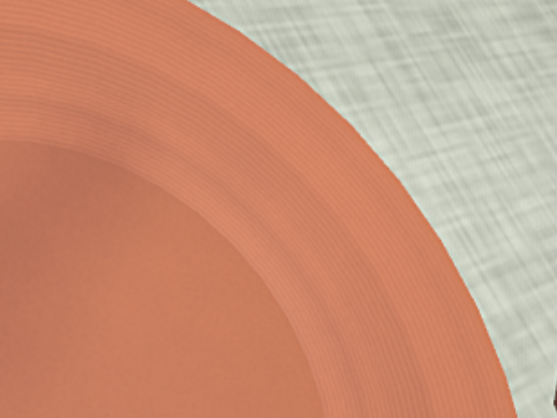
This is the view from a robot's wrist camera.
Of the spot at pixel column 161, row 260 and the spot at pixel column 548, row 208, is the latter farther from the camera? yes
Which is closer to where the photo was taken from, the spot at pixel column 278, row 56 or the plate located at column 74, row 271? the plate located at column 74, row 271
Let me check the distance from the spot at pixel column 161, row 260 to the plate located at column 74, row 271. No need to be exact. about 0.02 m
What is the true 3D distance from the spot at pixel column 278, row 56 to the spot at pixel column 22, row 218? No need to be exact. about 0.10 m
The spot at pixel column 22, row 218 and the spot at pixel column 273, row 98: which is further from the camera? the spot at pixel column 273, row 98
Kindly provide the distance between the spot at pixel column 273, row 98 and the spot at pixel column 548, row 208. No need to be exact. about 0.11 m
